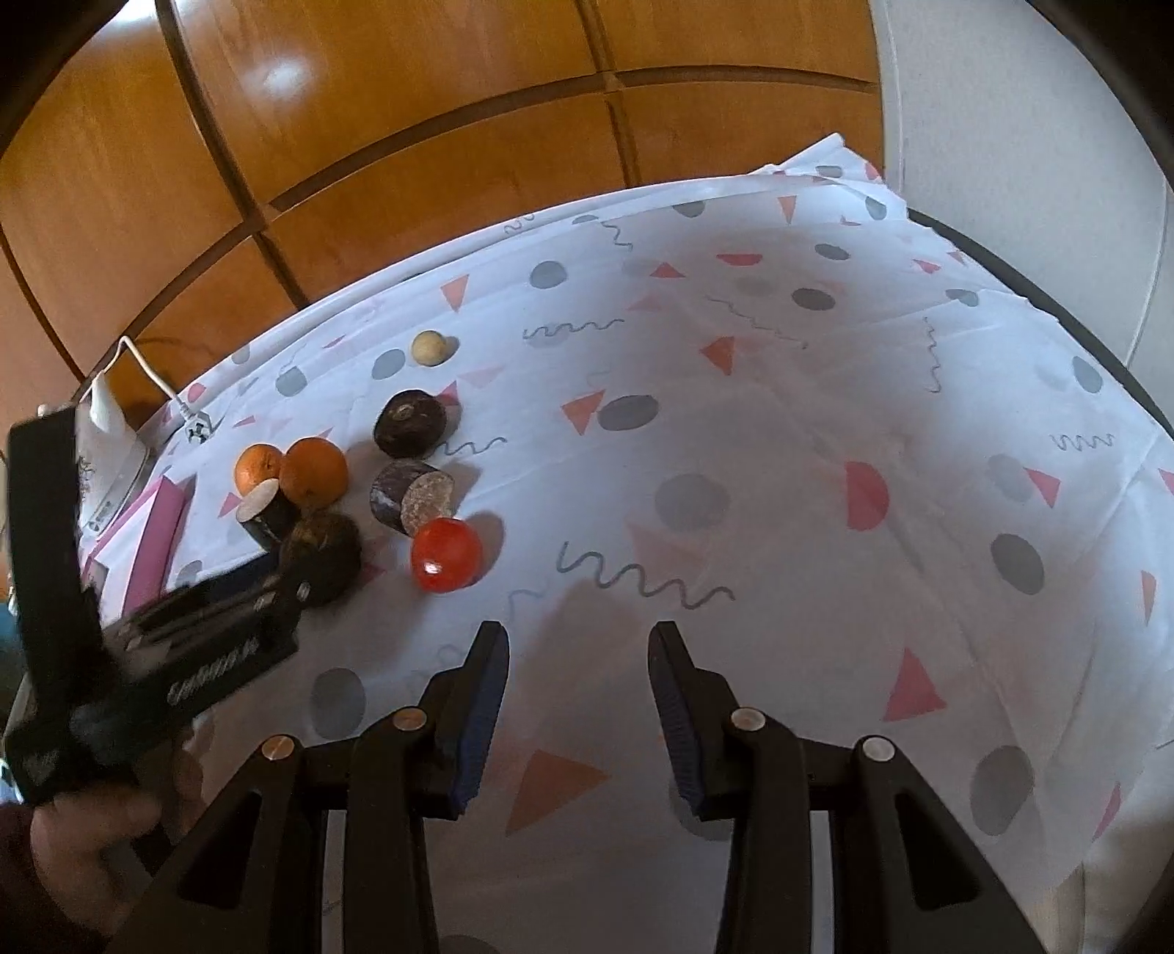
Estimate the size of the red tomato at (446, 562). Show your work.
Physical size ≈ 2.9 cm
Opposite edges: (446, 518), (446, 591)
Size in the image = 591 − 518 = 73 px
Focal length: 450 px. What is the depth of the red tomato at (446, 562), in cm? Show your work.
Distance from the camera = focal length × physical size ÷ size in the image = 450 × 2.9 ÷ 73 = 17.9 cm
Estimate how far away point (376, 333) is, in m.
0.321
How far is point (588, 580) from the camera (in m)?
0.167
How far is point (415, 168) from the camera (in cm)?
33.1
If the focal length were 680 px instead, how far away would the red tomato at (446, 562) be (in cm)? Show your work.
Distance from the camera = focal length × physical size ÷ size in the image = 680 × 2.9 ÷ 73 = 27.0 cm
